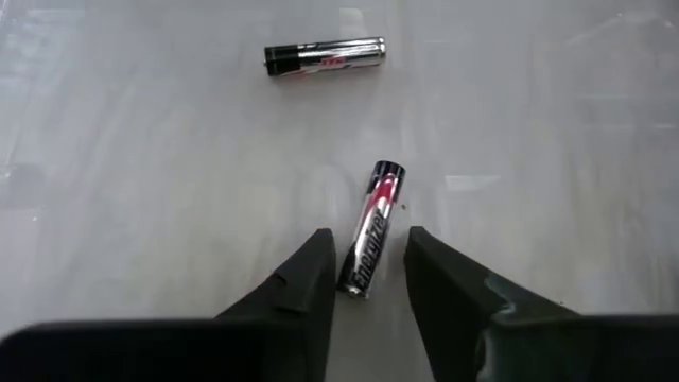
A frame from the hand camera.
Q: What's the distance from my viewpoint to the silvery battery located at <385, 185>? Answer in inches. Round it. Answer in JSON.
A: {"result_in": 4}
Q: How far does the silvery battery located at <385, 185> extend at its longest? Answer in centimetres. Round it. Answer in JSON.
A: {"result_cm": 4}
